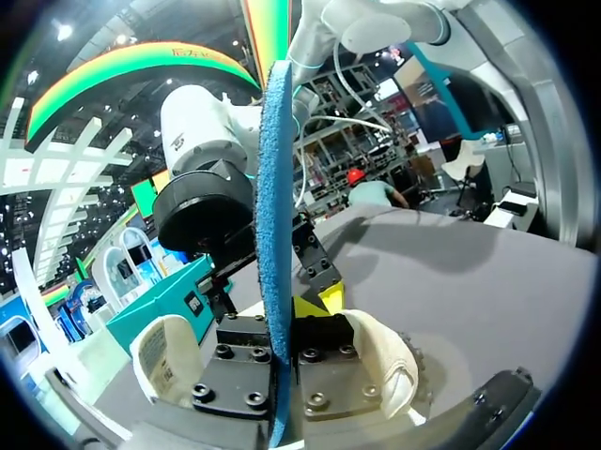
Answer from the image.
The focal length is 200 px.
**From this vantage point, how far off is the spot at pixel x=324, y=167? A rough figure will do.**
It's about 227 centimeters away.

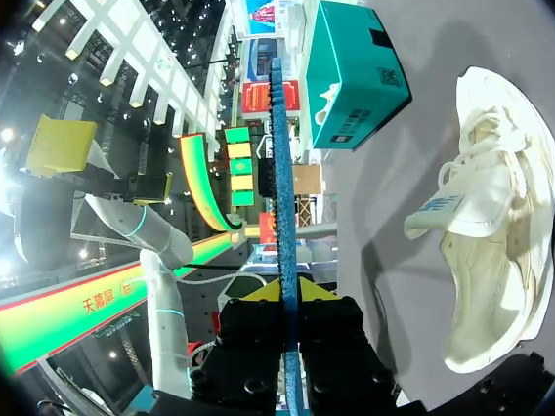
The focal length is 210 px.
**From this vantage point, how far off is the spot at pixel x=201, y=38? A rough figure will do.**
It's about 628 centimeters away.

